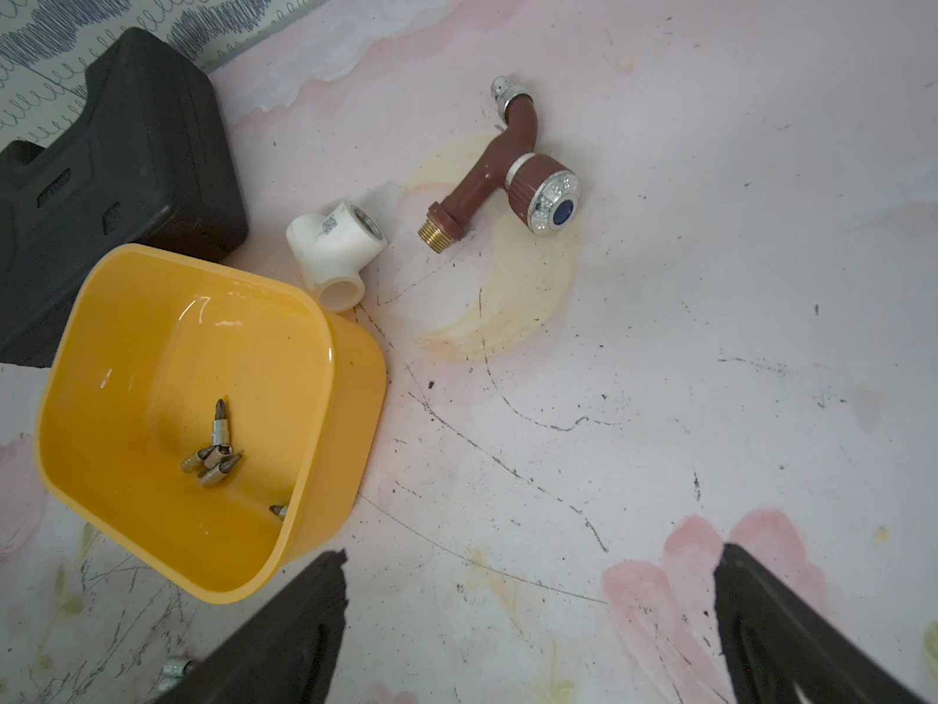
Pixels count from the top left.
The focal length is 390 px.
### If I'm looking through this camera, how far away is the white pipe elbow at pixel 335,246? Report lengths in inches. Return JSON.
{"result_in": 10.2}

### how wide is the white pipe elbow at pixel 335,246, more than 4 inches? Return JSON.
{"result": false}

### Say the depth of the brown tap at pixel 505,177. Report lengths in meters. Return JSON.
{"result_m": 0.239}

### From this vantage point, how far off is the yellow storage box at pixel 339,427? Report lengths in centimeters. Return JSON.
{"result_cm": 21.8}

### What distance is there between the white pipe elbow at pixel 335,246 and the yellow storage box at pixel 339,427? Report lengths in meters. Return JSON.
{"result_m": 0.113}

